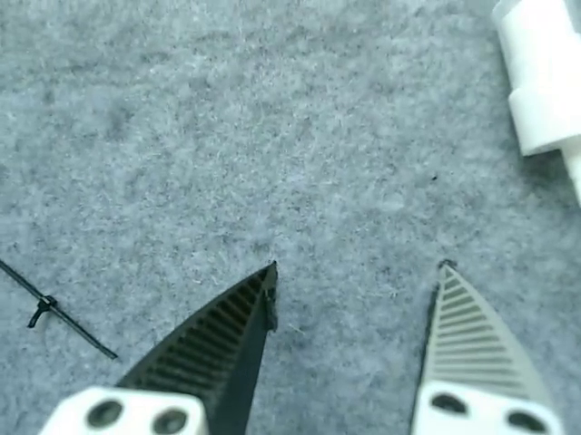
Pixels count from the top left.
1. Work out how far the surface at 152,86 is from the camera's viewpoint.
14.2 cm
2. Say the depth of the surface at 130,302.
14.6 cm
3. is the surface at 66,367 closer than 6 cm to the camera
no
4. What's the depth of the surface at 123,70 in this frame?
14.4 cm
